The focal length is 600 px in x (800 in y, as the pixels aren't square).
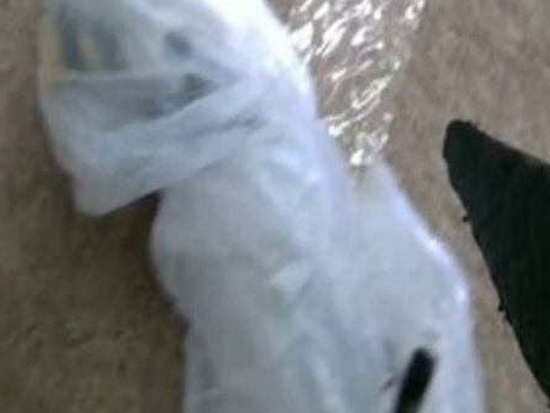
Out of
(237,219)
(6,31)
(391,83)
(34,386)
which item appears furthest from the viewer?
(391,83)

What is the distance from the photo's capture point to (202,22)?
12.5 cm

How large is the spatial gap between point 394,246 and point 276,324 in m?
0.03

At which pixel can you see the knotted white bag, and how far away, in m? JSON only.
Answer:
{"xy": [257, 246], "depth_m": 0.114}

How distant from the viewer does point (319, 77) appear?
19.6 centimetres

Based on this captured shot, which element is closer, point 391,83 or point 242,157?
point 242,157

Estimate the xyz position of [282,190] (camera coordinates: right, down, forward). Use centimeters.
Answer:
(0.1, -0.3, 11.6)

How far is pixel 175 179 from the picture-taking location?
11.7 centimetres

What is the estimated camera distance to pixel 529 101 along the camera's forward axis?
0.22m

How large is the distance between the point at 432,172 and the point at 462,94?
28 millimetres

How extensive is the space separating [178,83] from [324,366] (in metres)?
0.05

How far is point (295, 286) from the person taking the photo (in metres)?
0.11

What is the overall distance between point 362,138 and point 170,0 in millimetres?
86

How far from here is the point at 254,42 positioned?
0.13 meters

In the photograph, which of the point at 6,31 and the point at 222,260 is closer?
the point at 222,260

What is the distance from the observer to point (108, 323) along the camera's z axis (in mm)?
147

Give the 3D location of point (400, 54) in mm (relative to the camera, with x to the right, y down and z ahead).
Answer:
(41, -39, 210)

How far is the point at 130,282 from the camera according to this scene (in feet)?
0.50
